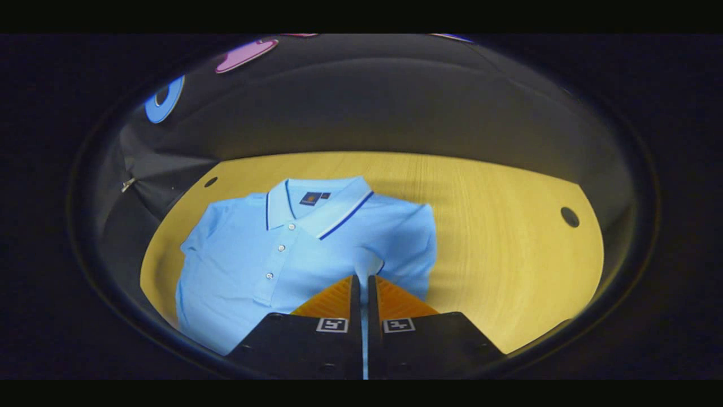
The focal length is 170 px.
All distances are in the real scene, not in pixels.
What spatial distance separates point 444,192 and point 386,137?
0.531 feet

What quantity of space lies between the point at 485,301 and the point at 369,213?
0.714 feet

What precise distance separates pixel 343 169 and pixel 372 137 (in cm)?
9.6

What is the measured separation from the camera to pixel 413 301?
10.1cm

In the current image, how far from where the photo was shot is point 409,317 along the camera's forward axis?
8.0 centimetres

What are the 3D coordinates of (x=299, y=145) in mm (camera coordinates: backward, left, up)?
(-357, 151, 196)

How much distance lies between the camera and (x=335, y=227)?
223 mm

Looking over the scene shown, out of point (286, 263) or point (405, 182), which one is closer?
point (286, 263)

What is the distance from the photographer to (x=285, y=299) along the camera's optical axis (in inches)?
6.57

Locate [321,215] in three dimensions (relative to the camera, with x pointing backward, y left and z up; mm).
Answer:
(-234, 57, 3)

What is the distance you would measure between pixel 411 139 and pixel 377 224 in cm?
20.8

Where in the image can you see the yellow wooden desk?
(497, 249)

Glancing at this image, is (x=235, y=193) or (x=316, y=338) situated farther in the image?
(x=235, y=193)

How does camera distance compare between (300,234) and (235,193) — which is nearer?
(300,234)

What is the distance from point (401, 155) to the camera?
338 millimetres

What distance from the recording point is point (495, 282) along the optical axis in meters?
0.155

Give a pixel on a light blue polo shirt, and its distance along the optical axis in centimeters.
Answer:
(271, 254), 20.9 centimeters

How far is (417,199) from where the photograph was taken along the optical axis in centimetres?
26.0

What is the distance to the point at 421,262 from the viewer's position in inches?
7.08
